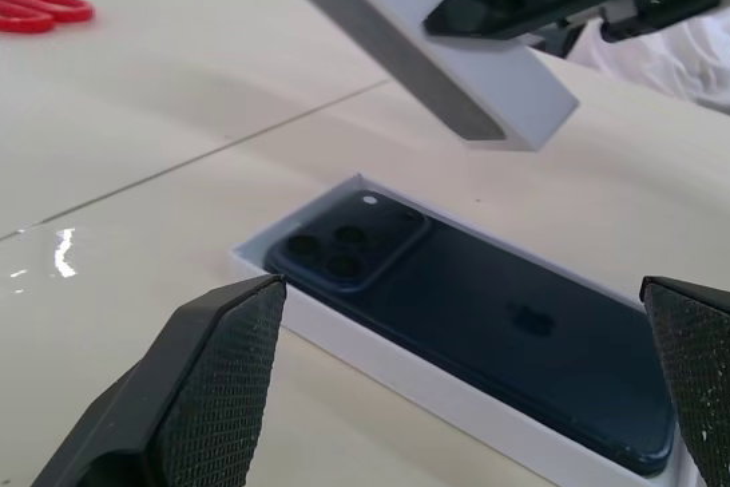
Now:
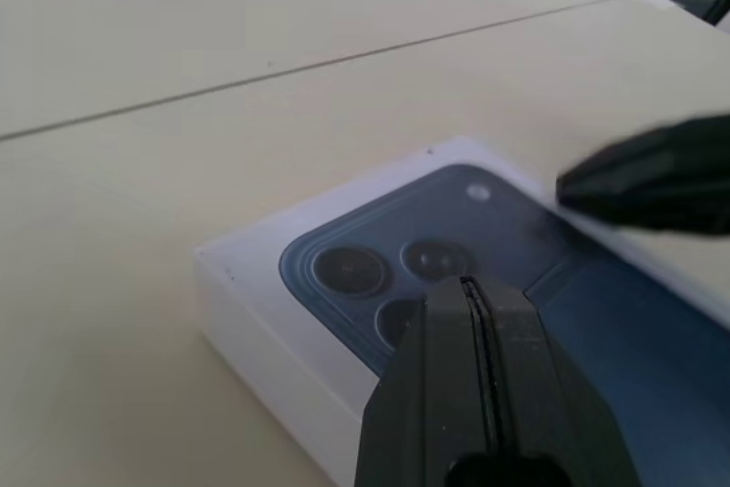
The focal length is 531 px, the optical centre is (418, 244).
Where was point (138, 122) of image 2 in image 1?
[156, 182]
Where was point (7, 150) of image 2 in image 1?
[81, 209]
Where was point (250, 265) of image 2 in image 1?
[261, 230]
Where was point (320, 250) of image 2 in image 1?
[297, 219]
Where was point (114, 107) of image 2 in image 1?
[137, 176]
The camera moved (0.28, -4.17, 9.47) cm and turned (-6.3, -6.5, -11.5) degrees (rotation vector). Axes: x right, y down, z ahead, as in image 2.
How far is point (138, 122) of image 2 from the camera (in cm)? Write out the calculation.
Same point in image 1: (156, 182)
Lens distortion: small
Without the rotation = (156, 182) rotated by (6.3, 6.5, 11.5) degrees = (244, 82)
Shift in x = 244 - 138 = 106 px
Pixels from centre = 244 - 418 = -174 px
Depth = (focal length * move right - pixels from centre * move ahead) / shift = (531 * 0.28 - (-174) * 9.47) / 106 = (148.68 - (-1647.78)) / 106 = 1796.46 / 106 = 16.9 cm
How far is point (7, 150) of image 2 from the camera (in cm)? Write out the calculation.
Same point in image 1: (81, 209)
Lens distortion: too large to triangulate
Estimated depth ≈ 14.8 cm
